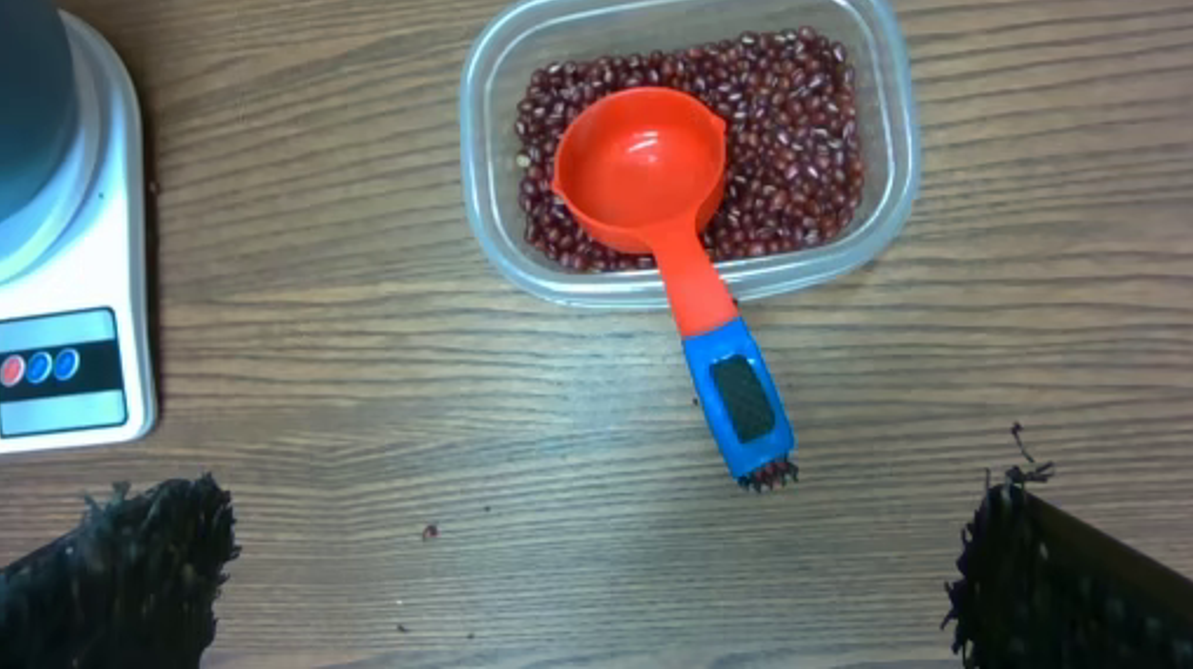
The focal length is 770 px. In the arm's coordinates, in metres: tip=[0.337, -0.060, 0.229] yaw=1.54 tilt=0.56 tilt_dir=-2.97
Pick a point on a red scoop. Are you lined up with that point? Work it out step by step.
Red scoop: pixel (646, 177)
Going straight down, the gripper lands at: (674, 388)
Gap right in the image ≈ -0.010 m
Gap up in the image ≈ 0.085 m
Image right, in the arm's axes = (cos(yaw), sin(yaw)) = (cos(1.54), sin(1.54)) = (0.031, 1.000)
Image up, in the arm's axes = (-sin(yaw), cos(yaw)) = (-1.000, 0.031)
Move = gap right × image right + gap up × image up = -0.010 × (0.031, 1.000) + 0.085 × (-1.000, 0.031) = (-0.085, -0.007) m
New position = tip + move = (0.337, -0.060) + (-0.085, -0.007) = (0.252, -0.067) m
Length of the move = √((-0.085)² + (-0.007)²) = 0.085 m
Lined up (within 0.02 m)? 0.085 ≥ 0.02, so no
